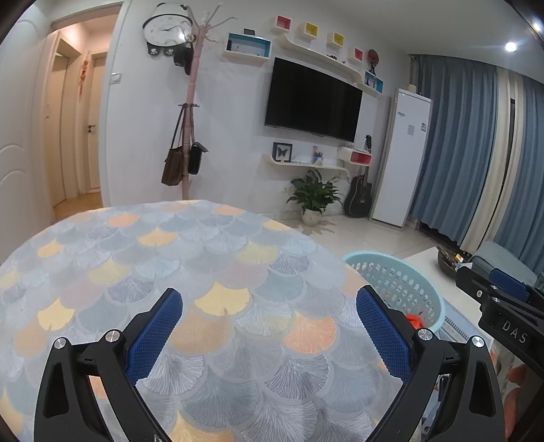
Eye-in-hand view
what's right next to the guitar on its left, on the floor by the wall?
a potted plant
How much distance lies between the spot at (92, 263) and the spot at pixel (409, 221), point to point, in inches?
~124.9 inches.
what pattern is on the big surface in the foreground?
overlapping fish-scale shapes
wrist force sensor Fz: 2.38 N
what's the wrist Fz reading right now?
2.38 N
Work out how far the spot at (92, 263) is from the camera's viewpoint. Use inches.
~8.1 inches.
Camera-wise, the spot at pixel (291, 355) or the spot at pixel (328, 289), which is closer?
The spot at pixel (291, 355).
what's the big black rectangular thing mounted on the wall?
It's a flat-screen TV.
